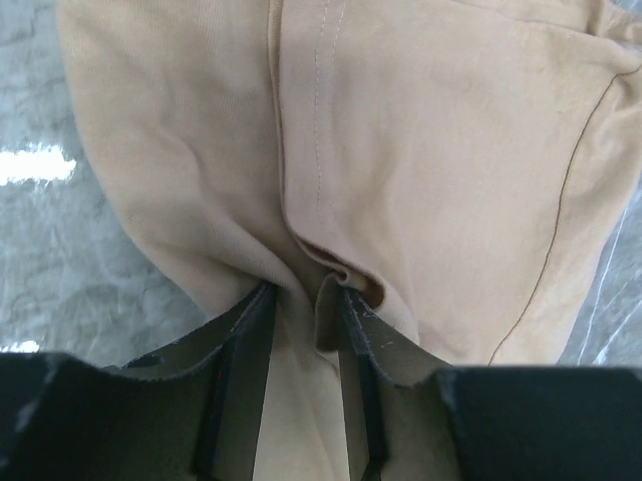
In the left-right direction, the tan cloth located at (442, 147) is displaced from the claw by 61 millimeters to the right.
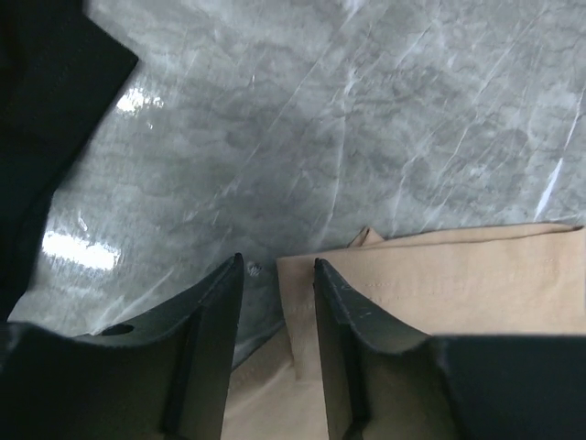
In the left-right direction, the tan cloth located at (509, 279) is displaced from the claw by 125 millimeters to the right.
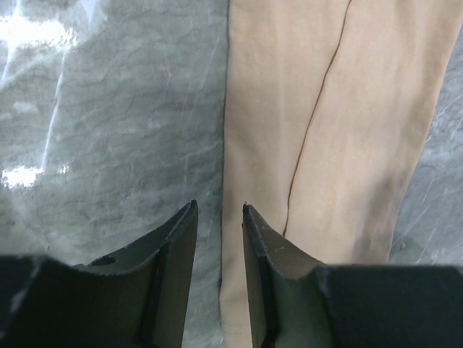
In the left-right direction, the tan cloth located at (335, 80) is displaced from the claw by 80 millimeters to the right.
